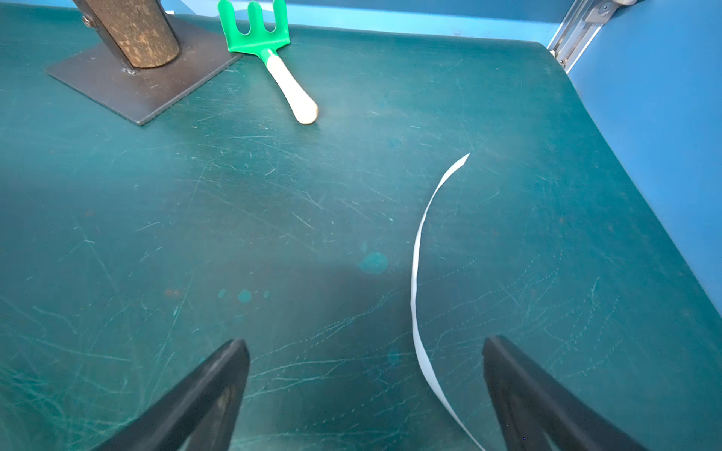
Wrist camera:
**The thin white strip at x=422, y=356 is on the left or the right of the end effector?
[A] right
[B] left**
A

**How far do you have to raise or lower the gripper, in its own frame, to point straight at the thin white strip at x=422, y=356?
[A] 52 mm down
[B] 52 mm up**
A

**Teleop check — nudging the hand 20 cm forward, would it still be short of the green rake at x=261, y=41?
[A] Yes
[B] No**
A

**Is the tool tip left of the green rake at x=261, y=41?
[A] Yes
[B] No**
B

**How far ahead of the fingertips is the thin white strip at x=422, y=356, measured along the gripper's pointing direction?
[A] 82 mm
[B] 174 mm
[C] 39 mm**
C

